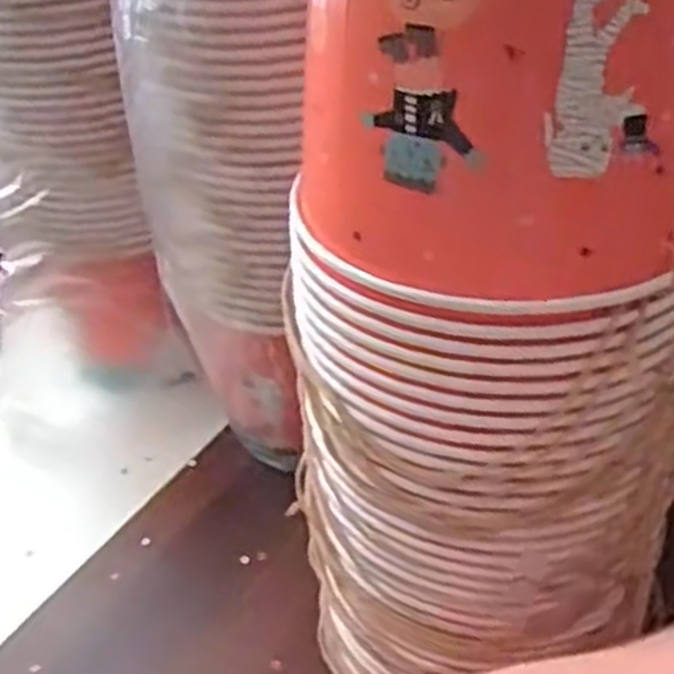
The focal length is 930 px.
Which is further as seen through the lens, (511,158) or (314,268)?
(314,268)

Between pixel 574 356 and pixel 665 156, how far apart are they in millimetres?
72

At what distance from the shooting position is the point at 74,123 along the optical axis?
22.14 inches

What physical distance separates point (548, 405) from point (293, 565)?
280 millimetres

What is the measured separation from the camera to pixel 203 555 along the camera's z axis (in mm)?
578

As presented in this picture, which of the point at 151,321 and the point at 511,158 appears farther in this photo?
the point at 151,321

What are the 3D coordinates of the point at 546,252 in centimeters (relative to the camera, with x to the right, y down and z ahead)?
(6.9, -2.8, 31.3)

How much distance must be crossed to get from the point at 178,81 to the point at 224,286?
0.13m

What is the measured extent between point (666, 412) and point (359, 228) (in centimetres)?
13.5

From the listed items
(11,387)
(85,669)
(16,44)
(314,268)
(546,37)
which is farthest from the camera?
(11,387)

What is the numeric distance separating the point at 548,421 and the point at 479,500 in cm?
4.4

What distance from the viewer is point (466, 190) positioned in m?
0.30

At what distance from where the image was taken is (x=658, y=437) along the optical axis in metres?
0.36

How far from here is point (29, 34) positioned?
1.944 feet

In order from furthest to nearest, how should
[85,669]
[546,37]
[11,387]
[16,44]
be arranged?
[11,387], [16,44], [85,669], [546,37]

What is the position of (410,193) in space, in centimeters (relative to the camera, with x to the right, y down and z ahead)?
(2.4, -4.8, 31.2)

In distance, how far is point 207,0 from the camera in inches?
16.91

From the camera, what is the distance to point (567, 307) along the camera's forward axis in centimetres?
32.1

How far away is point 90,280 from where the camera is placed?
61.9cm

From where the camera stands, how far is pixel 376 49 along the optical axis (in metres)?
0.30

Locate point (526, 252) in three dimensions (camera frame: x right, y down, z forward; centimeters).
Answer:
(6.3, -2.8, 31.3)

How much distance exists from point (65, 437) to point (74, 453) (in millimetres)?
14

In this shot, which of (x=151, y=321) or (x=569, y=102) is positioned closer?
(x=569, y=102)
